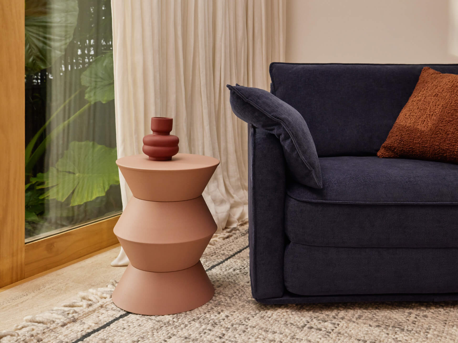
**Question:** Checking: how far is the terracotta side table at (164, 234) from the terracotta vase at (160, 140)? Use meters. Leave out the unit.
**Answer:** 0.33

**Question:** Under 4 metres from the camera, the terracotta side table? Answer yes or no.
**Answer:** Yes

**Question:** Depth to the sofa armrest, please. Use meters. Leave out the unit.
**Answer:** 2.10

**Question:** Kindly provide the distance between pixel (417, 114) and pixel (311, 246). Use meters. Leave out the unit.
**Answer:** 0.76

**Question:** Say which is nearer to the lens: the terracotta vase or pixel (78, 79).
**Answer:** terracotta vase

**Question:** Is the navy throw pillow nearer than 5 metres to the camera or not? Answer yes or no.
**Answer:** Yes

